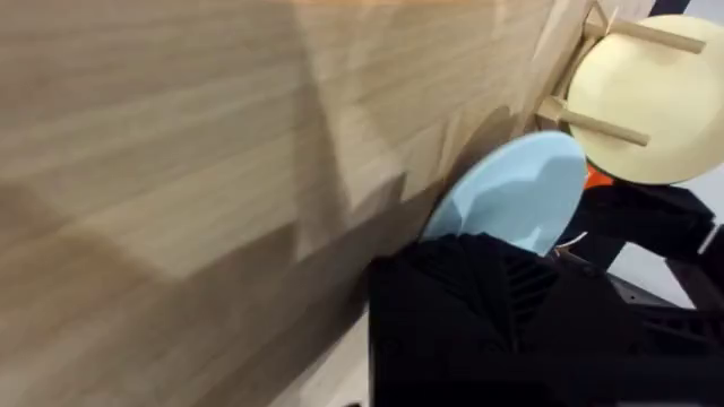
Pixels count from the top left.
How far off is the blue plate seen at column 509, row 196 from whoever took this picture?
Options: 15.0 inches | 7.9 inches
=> 7.9 inches
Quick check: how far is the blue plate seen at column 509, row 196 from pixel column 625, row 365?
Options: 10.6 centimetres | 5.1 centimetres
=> 10.6 centimetres
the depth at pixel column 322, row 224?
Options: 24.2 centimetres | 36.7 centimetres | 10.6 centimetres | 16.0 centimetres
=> 10.6 centimetres
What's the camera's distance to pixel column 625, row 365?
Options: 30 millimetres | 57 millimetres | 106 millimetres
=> 106 millimetres
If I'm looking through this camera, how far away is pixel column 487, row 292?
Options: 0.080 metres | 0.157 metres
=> 0.157 metres
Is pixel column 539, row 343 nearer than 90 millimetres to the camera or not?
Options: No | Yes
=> No
